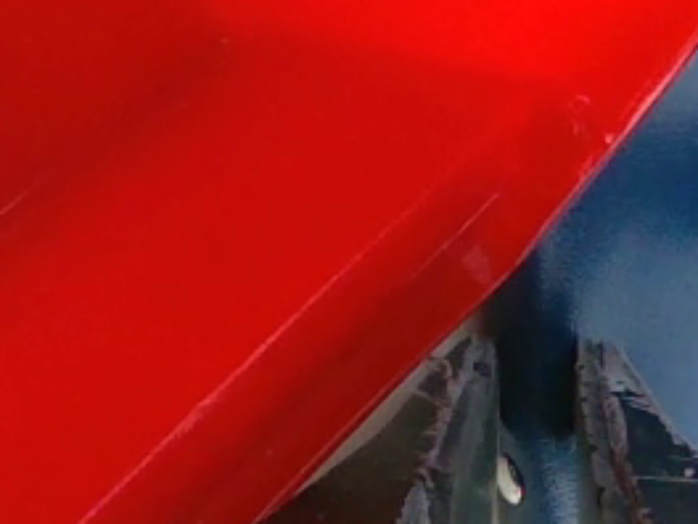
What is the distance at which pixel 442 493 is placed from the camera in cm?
11.0

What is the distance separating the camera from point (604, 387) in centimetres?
13.1

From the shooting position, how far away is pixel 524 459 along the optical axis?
15.3 centimetres

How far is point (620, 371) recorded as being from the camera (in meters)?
0.14

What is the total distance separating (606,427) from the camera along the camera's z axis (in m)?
0.12

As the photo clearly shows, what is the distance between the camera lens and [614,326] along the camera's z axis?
5.96 inches
